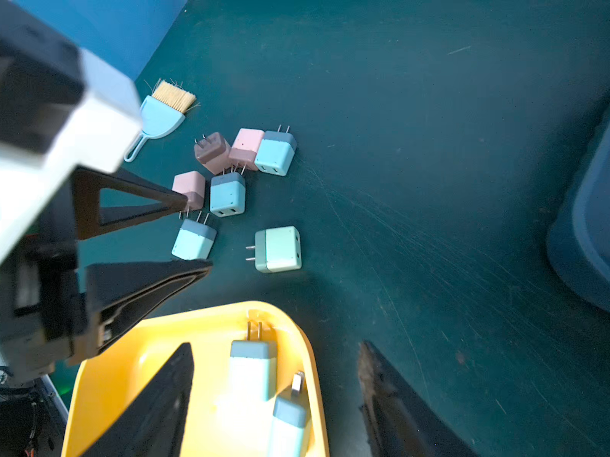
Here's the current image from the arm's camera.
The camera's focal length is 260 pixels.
Is the miss distance between the gripper's straight path and the pink cube near <190, 183> greater than 5 cm? Yes or no? yes
In this view, is the blue cube near <228, 184> located to the right of the fingertips? Yes or no? no
Along the gripper's pointing axis, does a displacement of 34 cm bring the fingertips beyond the plane level with the pink cube near <190, 183>? Yes or no? yes
fingertips short of the blue cube near <228, 184> after moving the gripper 20 cm forward? Yes or no? yes
